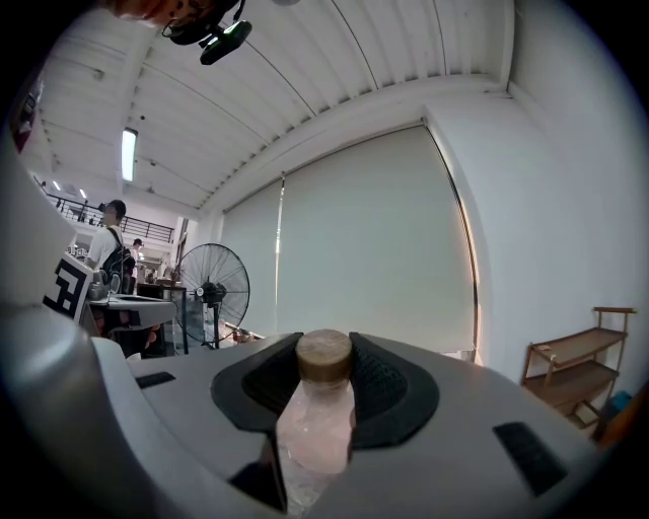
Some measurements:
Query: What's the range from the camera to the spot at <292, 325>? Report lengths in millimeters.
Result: 1432 millimeters.
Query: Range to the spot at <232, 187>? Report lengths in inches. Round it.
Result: 87 inches.
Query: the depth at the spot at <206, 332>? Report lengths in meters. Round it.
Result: 2.13 meters.
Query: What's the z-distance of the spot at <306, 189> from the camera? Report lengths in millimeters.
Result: 1639 millimeters.
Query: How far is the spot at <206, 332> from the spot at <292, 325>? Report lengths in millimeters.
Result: 2012 millimeters.
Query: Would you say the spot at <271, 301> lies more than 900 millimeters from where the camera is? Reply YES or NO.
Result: YES.
